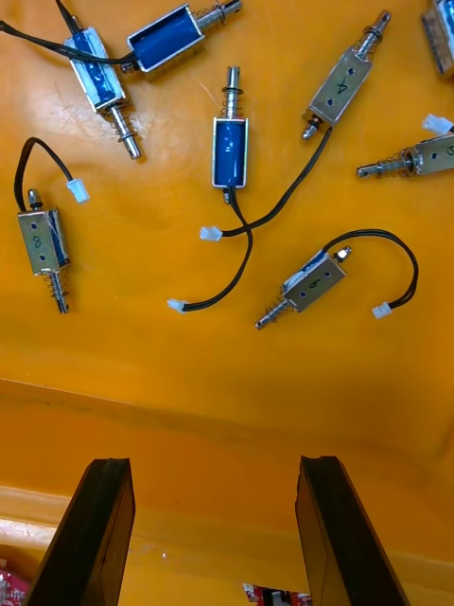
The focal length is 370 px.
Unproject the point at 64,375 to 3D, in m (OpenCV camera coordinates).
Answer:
(-0.086, 0.046, 0.207)

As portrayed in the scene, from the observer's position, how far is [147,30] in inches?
6.04

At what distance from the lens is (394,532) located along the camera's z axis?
0.165 metres

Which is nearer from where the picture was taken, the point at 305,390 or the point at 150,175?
the point at 150,175

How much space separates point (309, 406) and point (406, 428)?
5.9cm

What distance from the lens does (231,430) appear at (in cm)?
21.0

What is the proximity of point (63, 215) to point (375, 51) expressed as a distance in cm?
16.6

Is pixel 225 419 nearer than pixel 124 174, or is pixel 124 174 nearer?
pixel 124 174

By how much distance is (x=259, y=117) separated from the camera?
0.173 metres

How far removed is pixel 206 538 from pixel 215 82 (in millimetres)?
201

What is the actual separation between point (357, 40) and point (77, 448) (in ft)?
0.746

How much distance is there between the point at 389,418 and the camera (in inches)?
8.39

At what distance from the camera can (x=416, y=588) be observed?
161 mm

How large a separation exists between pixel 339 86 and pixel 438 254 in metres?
0.097

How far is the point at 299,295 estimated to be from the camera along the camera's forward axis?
0.181 meters

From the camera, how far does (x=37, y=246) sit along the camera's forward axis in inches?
6.84

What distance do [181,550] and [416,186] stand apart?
199mm

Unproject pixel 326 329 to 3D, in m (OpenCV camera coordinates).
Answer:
(0.058, 0.019, 0.200)

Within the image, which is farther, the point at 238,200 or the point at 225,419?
the point at 225,419

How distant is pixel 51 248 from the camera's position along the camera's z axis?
17.4 centimetres

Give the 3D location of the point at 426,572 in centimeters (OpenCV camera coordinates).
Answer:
(9.0, 12.0, 15.9)
